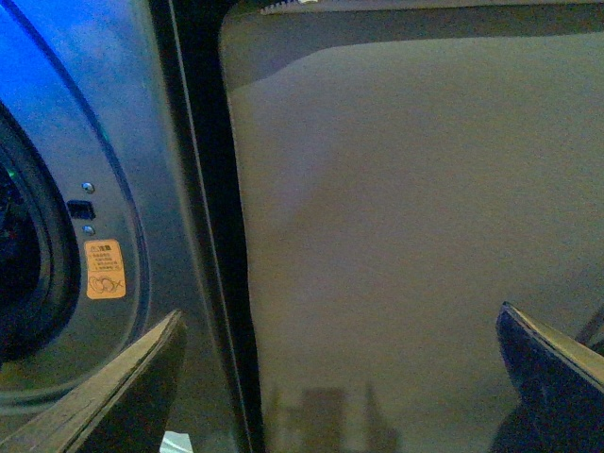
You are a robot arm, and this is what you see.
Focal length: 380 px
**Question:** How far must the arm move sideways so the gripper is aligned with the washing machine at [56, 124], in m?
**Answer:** Left: 0.177 m.

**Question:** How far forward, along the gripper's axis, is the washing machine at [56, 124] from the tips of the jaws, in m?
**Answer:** 0.180 m.

